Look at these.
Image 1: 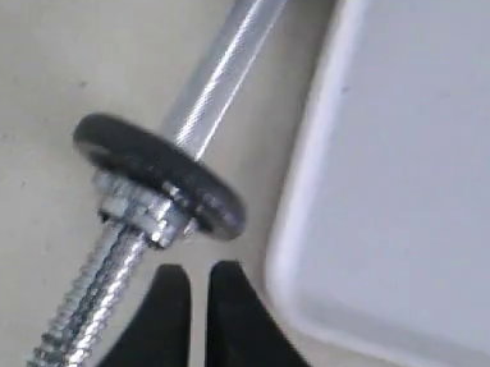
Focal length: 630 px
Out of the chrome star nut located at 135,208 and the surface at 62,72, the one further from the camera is the surface at 62,72.
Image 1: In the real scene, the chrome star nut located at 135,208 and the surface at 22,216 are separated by 12.5 cm, point to point.
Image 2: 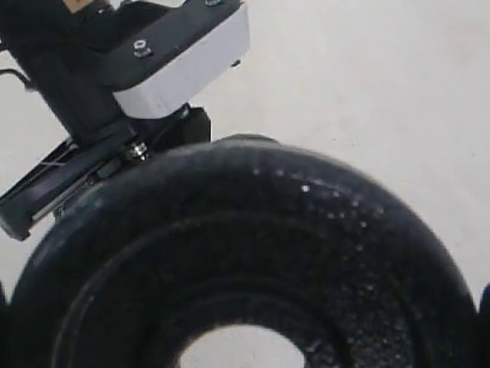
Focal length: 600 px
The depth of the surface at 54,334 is 9.8 cm.
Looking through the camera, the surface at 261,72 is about 60.2 cm away.
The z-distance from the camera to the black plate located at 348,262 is 9.6 cm.
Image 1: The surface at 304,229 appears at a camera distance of 35.1 cm.
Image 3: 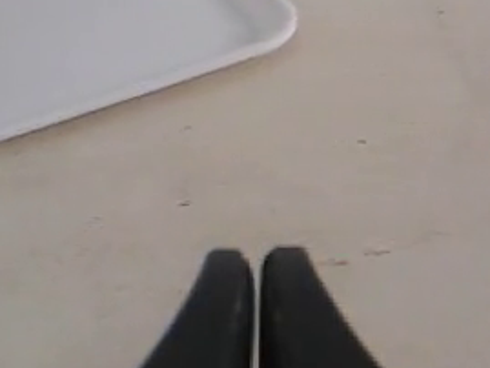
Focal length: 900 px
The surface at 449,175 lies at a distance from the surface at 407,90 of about 6.3 cm.
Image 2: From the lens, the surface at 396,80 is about 57.1 cm away.
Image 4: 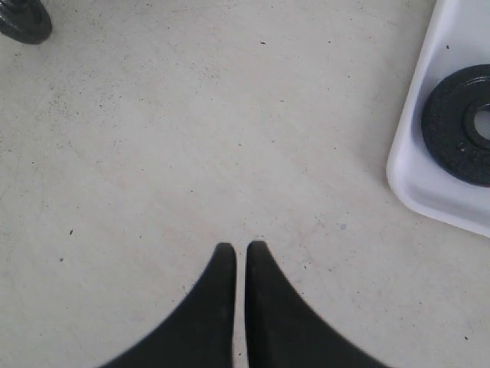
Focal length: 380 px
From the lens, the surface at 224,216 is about 30.0 cm away.
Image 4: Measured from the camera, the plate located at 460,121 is 28.2 cm away.
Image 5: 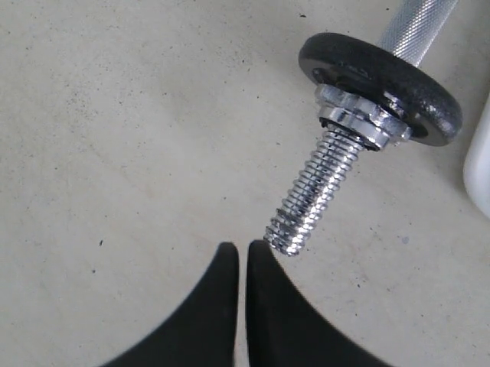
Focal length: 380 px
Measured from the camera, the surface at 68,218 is 29.9 cm away.
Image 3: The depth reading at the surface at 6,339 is 34.1 cm.
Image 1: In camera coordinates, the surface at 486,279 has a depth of 36.3 cm.
